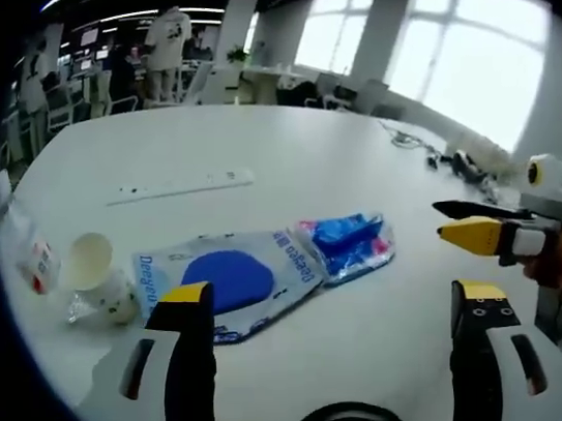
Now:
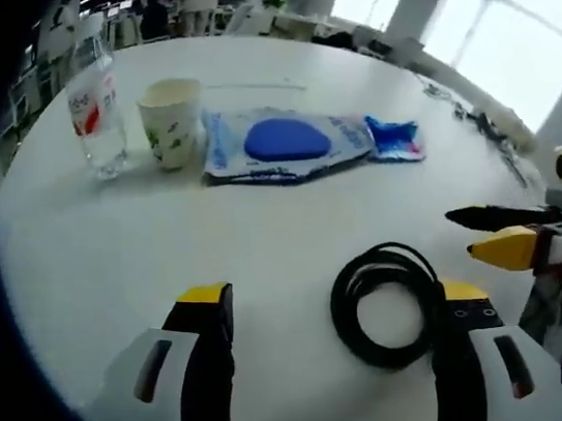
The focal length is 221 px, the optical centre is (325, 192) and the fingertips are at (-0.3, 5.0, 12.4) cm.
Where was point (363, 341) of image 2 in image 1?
out of view
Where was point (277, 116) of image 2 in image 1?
[213, 249]
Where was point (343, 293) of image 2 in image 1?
out of view
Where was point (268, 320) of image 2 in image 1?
out of view
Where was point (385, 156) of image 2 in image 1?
[343, 276]
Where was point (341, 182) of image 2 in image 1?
[289, 328]
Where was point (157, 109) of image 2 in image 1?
[84, 290]
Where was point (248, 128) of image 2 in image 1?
[184, 271]
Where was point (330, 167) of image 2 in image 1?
[274, 318]
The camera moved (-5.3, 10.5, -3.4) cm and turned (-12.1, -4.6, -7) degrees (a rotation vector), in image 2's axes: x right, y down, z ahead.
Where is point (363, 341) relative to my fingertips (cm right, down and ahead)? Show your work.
In image 1: out of view, so can't triangulate
Depth by eye ≈ 13.6 cm
Right of the camera ≈ 2.9 cm
Down from the camera ≈ 11.2 cm
Offset = (right, down, depth) - fingertips = (2.9, 11.2, 13.6) - (-0.3, 5.0, 12.4) = (3.2, 6.2, 1.2) cm
Between the fingers? no
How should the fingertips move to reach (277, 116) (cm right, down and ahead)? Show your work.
In image 1: (213, 249)
Lens distortion: too large to triangulate
Depth by eye ≈ 28.6 cm
Right of the camera ≈ -6.6 cm
Down from the camera ≈ -10.5 cm
Offset = (right, down, depth) - fingertips = (-6.6, -10.5, 28.6) - (-0.3, 5.0, 12.4) = (-6.3, -15.5, 16.2) cm
Between the fingers? no
